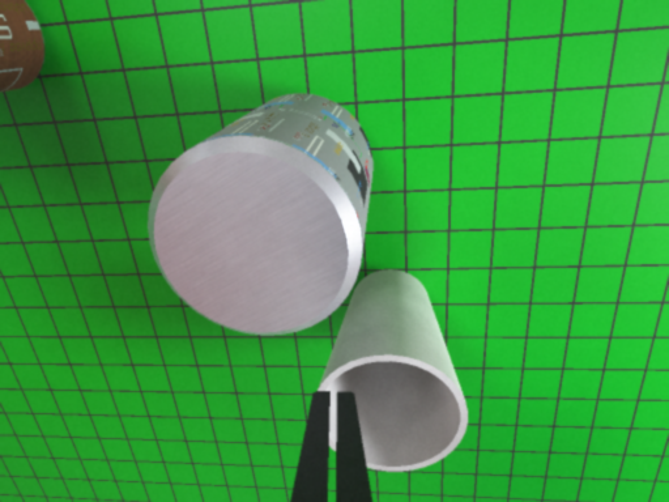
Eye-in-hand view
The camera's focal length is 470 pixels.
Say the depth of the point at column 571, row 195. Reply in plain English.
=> Maybe 9.7 inches.
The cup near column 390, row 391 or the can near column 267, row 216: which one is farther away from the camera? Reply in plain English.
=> The cup, by depth.
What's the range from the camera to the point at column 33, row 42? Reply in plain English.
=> Close to 9.1 inches.
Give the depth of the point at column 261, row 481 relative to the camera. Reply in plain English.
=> That's 14.5 inches.
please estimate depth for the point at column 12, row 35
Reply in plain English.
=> I'd estimate 8.6 inches.
